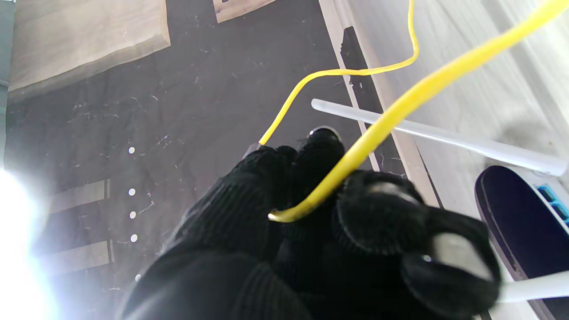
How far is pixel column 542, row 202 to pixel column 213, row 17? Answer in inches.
~31 inches
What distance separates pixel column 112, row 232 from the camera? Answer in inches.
The camera is 24 inches from pixel column 112, row 232.
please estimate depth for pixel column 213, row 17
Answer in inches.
27 inches from the camera.
